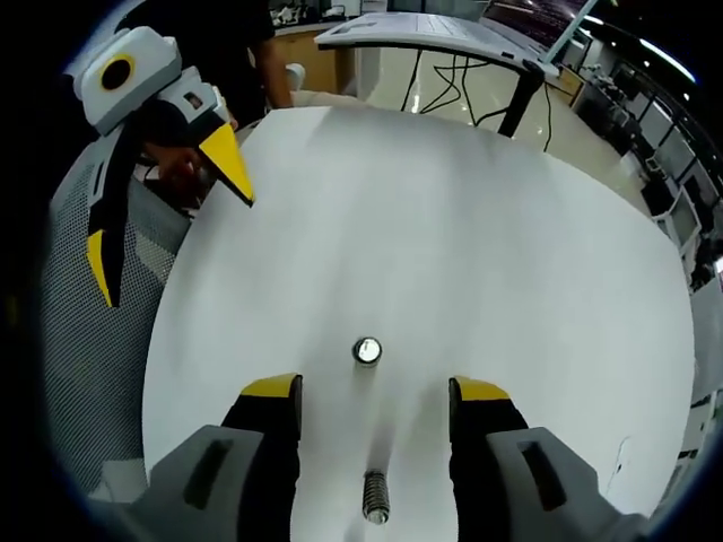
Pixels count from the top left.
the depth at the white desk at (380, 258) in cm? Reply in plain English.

Roughly 19.9 cm from the viewpoint.

